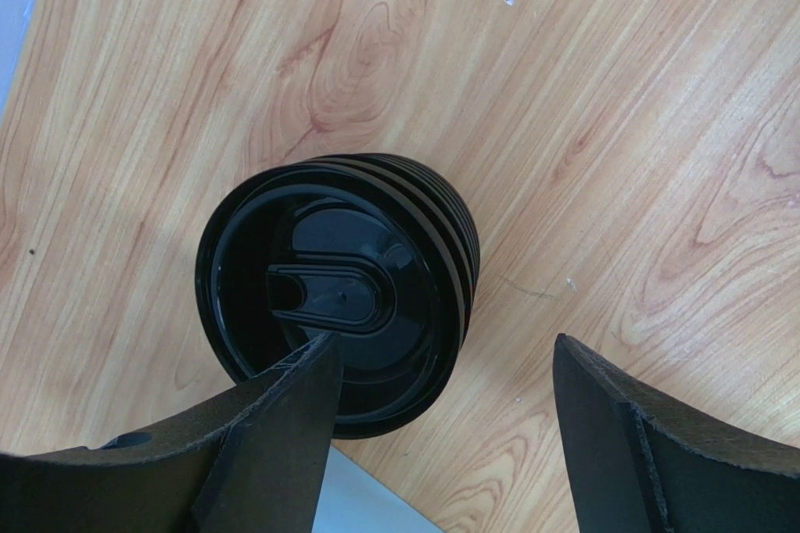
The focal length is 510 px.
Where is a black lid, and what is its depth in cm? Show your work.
Position in the image: (339, 252)
Endpoints: (216, 210), (460, 345)
Span in the image = √((460 − 216)² + (345 − 210)²) = 279 px
Physical span ≈ 8.7 cm
Depth = focal length × physical span ÷ span in the image = 510 × 8.7 ÷ 279 = 15.9 cm
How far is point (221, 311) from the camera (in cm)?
16.7
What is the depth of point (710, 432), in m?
0.080
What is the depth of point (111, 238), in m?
0.271
